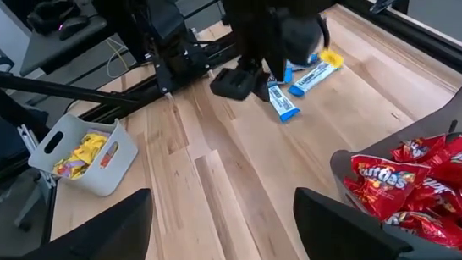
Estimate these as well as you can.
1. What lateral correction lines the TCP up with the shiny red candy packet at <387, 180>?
18 cm right, more or less.
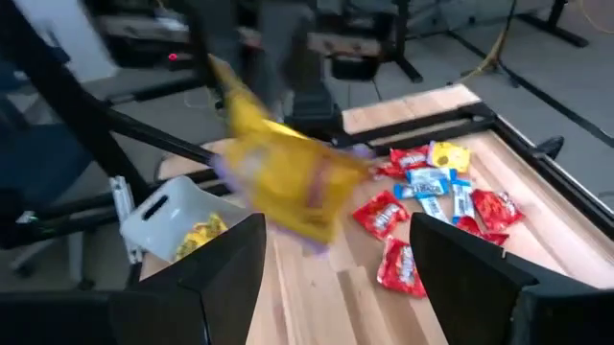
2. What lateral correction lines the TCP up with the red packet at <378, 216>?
10 cm right, more or less.
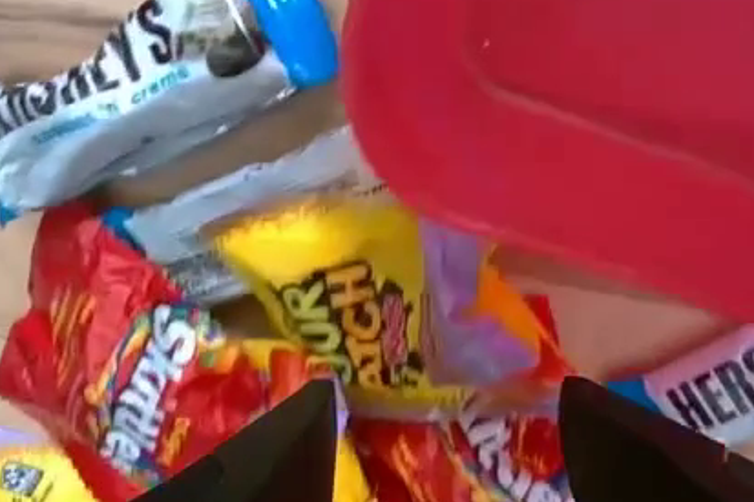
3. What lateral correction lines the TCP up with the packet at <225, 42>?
5 cm left, more or less.
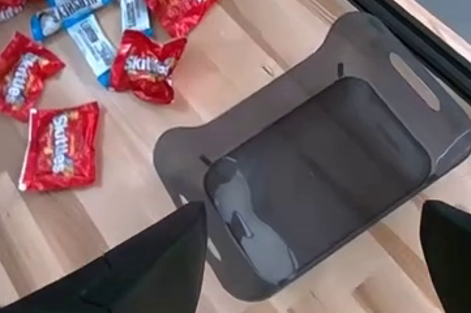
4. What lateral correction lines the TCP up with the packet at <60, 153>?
22 cm left, more or less.
